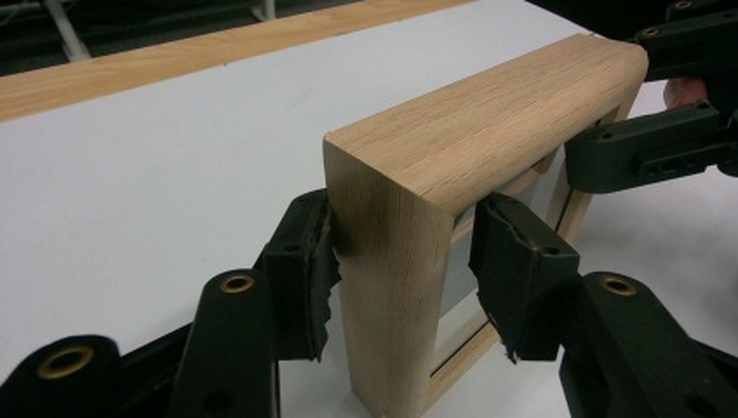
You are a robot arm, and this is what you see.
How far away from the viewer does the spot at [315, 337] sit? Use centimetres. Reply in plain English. The camera is 7.8cm from the spot at [315, 337].
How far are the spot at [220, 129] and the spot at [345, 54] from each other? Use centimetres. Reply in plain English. It's about 14.9cm.
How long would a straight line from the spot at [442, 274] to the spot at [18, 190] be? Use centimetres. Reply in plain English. 24.7cm
